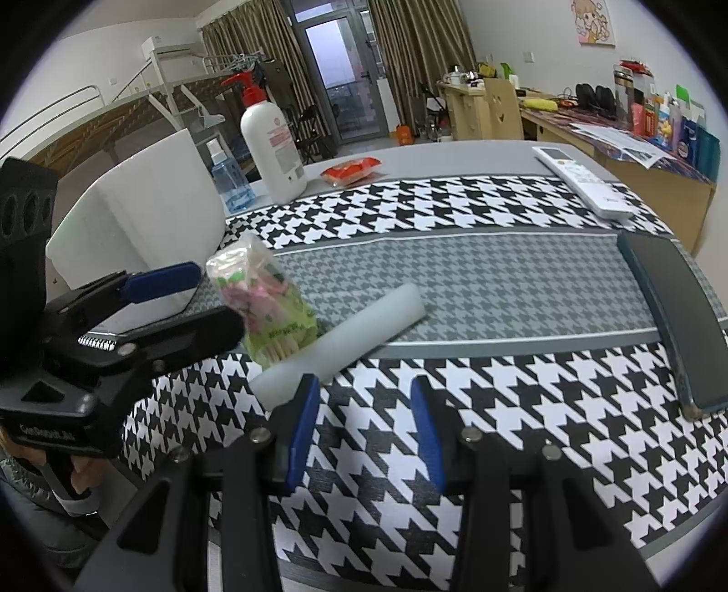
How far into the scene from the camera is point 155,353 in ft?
0.251

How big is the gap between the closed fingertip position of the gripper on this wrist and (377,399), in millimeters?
12

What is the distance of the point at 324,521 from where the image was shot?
0.323ft

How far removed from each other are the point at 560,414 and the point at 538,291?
82mm

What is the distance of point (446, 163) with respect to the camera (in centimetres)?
32.2

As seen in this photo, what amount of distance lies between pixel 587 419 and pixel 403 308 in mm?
118

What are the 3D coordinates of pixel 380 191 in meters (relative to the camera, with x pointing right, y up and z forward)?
(0.019, 0.136, 0.300)

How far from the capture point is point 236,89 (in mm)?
2679

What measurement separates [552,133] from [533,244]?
25.43 inches

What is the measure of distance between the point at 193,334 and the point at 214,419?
0.090 m

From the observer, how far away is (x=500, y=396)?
0.119 metres

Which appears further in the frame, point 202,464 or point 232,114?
point 232,114

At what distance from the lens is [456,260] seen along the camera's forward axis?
19.0 cm

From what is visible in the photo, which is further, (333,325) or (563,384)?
(333,325)

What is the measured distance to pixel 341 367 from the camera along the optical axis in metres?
0.150

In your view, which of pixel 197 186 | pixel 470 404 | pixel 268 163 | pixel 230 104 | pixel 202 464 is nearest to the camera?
pixel 202 464

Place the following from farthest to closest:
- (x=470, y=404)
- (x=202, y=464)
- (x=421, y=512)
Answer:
(x=470, y=404), (x=421, y=512), (x=202, y=464)

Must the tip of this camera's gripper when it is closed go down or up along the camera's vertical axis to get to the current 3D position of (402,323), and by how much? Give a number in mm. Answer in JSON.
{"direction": "up", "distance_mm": 29}

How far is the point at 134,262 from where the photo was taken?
0.186 m

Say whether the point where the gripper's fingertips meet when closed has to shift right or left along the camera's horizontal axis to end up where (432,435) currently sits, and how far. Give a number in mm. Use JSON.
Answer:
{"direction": "right", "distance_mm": 20}

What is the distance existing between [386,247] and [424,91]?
3042 millimetres

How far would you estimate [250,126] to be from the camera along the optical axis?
0.867ft

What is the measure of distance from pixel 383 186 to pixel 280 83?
140.45 inches

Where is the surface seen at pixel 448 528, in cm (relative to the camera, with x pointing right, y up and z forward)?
(3.5, -9.0, 8.5)

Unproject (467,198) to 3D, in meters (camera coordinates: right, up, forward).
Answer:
(0.103, 0.111, 0.248)

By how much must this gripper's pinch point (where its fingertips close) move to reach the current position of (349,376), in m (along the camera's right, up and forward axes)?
(-0.009, 0.000, 0.020)
